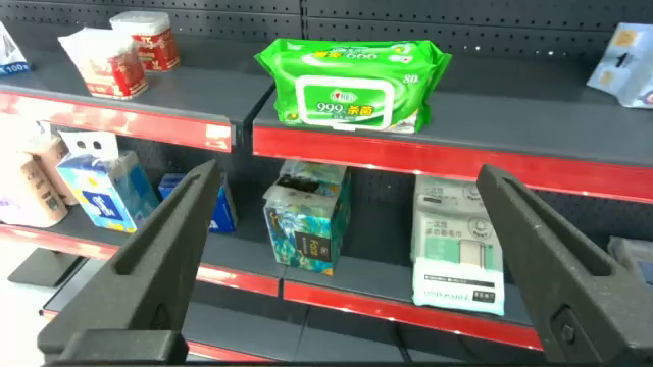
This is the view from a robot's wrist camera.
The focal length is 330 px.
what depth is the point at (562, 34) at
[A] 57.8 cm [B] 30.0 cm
[A] 57.8 cm
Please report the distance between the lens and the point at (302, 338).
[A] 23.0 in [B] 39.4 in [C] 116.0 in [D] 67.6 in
[B] 39.4 in
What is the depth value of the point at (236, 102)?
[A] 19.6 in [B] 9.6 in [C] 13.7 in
[A] 19.6 in
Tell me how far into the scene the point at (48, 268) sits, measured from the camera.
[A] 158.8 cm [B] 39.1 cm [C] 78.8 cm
[A] 158.8 cm
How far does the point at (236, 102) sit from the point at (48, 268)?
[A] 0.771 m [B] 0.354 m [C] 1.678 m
[C] 1.678 m
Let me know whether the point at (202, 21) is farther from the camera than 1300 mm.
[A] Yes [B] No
[B] No
